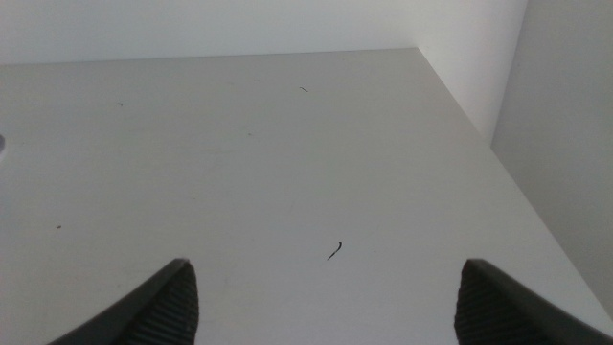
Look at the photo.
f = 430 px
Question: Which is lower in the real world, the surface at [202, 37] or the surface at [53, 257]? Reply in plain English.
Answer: The surface at [53, 257] is lower.

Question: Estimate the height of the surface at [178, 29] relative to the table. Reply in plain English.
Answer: Its height is 4.1cm.

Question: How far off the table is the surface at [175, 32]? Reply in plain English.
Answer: Its height is 3.7cm.

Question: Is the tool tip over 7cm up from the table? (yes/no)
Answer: yes

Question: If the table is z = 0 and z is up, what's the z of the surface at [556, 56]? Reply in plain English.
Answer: It's 2.1cm up.

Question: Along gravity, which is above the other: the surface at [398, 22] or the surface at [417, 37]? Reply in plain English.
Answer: The surface at [398, 22] is higher.

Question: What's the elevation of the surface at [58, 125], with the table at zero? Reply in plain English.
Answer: It's 0.0cm up.

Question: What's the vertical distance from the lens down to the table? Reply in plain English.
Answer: It's 23.4cm up.

